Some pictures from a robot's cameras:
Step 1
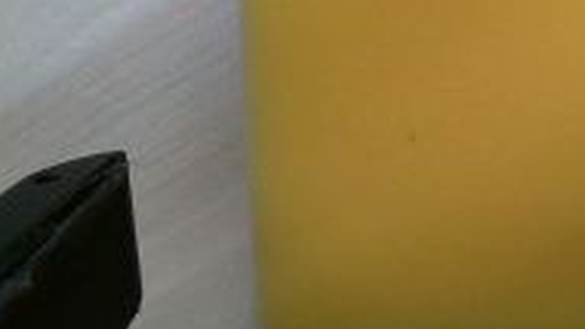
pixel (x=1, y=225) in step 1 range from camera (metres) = 0.076
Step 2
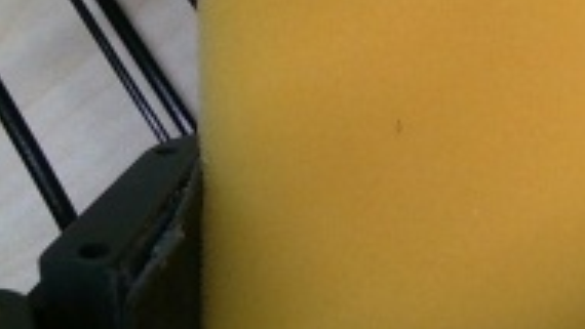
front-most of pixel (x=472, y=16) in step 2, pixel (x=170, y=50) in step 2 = pixel (x=472, y=16) in step 2
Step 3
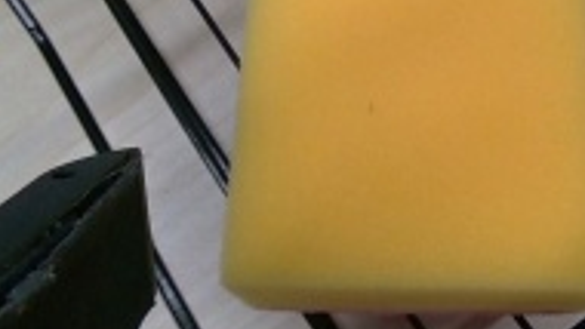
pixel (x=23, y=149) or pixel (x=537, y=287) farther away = pixel (x=23, y=149)
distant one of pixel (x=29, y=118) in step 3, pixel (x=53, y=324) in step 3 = pixel (x=29, y=118) in step 3
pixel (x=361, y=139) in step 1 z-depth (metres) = 0.101
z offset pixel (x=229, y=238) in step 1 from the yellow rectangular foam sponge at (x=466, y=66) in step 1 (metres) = 0.038
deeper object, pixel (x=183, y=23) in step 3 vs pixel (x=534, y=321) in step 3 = pixel (x=183, y=23) in step 3
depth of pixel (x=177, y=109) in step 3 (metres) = 0.197
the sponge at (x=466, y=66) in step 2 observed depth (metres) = 0.081
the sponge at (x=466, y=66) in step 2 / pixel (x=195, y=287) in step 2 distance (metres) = 0.044
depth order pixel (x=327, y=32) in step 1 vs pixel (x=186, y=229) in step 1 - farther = pixel (x=186, y=229) in step 1
